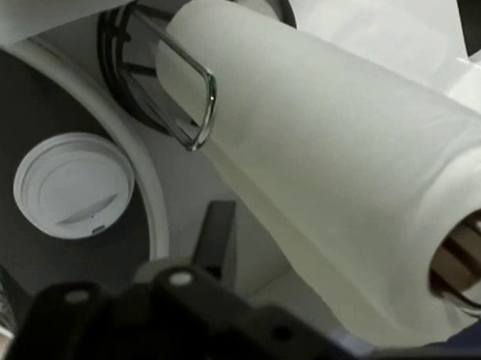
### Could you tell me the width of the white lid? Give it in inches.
Maybe 3.6 inches.

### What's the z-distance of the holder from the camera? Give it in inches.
Looks like 17.6 inches.

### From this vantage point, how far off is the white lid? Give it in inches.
It's 17.9 inches away.

